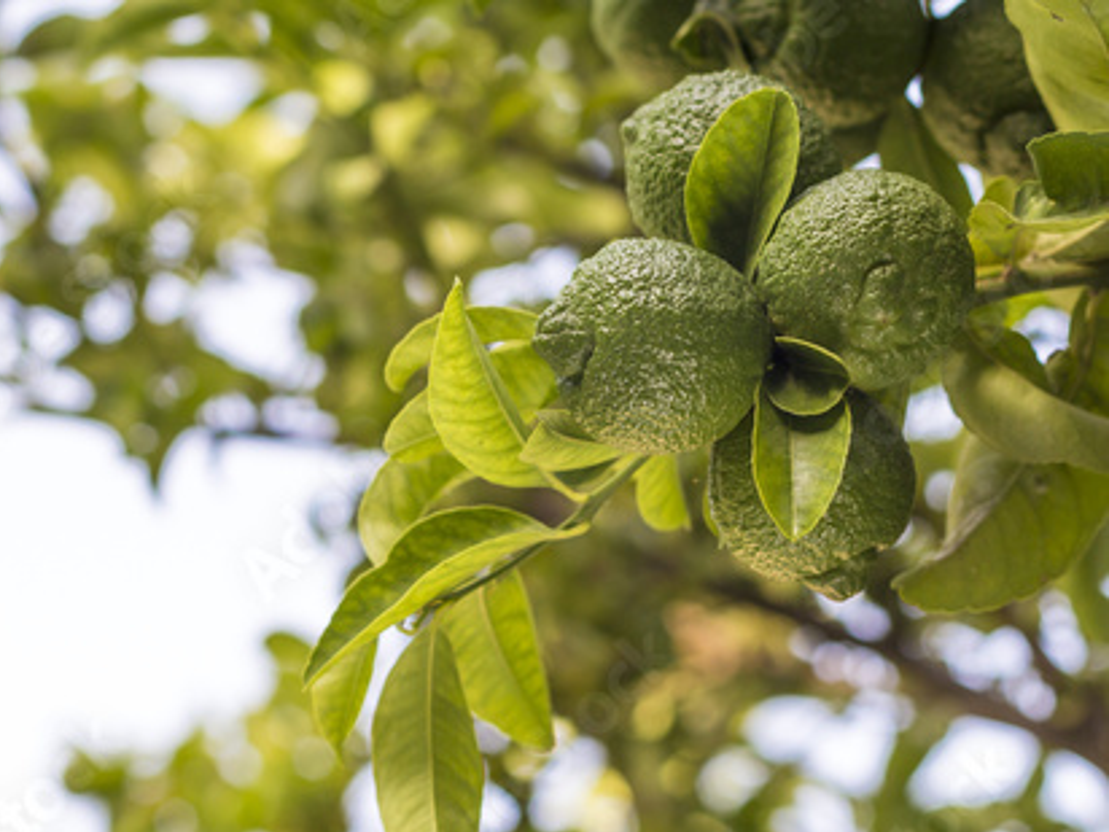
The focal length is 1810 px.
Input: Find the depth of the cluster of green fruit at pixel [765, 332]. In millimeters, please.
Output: 506 mm
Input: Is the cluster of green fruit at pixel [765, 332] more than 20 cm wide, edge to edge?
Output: no
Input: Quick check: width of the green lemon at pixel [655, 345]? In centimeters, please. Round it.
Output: 6 cm
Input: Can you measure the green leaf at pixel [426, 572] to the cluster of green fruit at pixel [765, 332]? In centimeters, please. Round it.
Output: 12 cm
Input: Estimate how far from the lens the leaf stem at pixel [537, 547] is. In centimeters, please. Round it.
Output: 57 cm
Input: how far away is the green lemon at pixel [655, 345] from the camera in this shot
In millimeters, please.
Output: 490 mm
